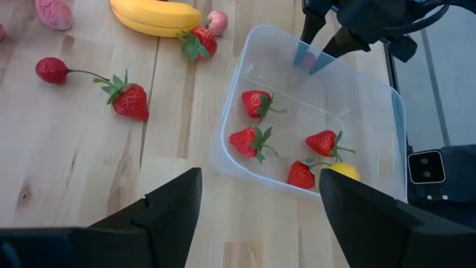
Is the strawberry seen at (130, 100) positioned to the left or right of the gripper in this frame? Answer in a sentence.
Pretty sure it's left.
How far is the strawberry seen at (130, 100) beyond where the jaws currently end, along the gripper axis, in mm? Tell me briefly.
Estimated 119 mm.
Sideways and up-down adjustment to point the claw at the stemmed cherry seen at (52, 70), in mm? Tell me briefly.
173 mm left and 39 mm up.
How far does the hand have to reach forward to get level with the stemmed cherry seen at (52, 70), in mm? Tell me briefly.
116 mm.
